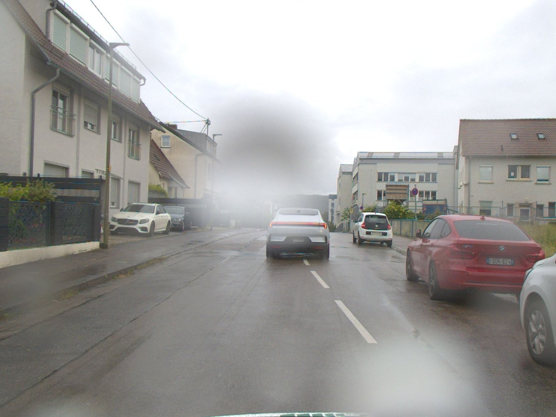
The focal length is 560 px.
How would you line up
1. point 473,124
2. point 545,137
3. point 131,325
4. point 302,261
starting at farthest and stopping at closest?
point 473,124, point 545,137, point 302,261, point 131,325

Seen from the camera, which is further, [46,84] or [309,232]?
[46,84]

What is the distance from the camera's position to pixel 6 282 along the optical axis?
33.8ft

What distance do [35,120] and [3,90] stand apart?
139cm

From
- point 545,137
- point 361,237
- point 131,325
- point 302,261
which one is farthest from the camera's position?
point 545,137

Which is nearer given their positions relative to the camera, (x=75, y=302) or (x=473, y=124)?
(x=75, y=302)

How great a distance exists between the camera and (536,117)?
5499 centimetres

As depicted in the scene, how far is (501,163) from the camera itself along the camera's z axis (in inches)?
1997

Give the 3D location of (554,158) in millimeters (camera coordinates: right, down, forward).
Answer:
(24803, -4253, 49572)

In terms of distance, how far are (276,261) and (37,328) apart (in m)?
9.25

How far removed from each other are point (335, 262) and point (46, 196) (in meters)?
8.50

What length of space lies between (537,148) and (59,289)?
161 ft

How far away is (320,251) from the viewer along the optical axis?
648 inches

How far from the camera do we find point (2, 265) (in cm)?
1204

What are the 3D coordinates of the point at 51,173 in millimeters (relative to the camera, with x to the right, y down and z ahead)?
(-8950, -1321, 22454)

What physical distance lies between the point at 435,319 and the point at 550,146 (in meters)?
48.3

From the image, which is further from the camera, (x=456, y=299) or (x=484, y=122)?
(x=484, y=122)

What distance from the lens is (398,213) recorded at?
44780mm

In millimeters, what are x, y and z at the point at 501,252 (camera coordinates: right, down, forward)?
(3606, 676, 8944)

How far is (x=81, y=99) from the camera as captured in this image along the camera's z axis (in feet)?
81.2

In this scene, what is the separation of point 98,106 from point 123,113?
11.2 feet

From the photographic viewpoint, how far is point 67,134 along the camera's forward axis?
2395 cm

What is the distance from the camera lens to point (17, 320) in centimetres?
804
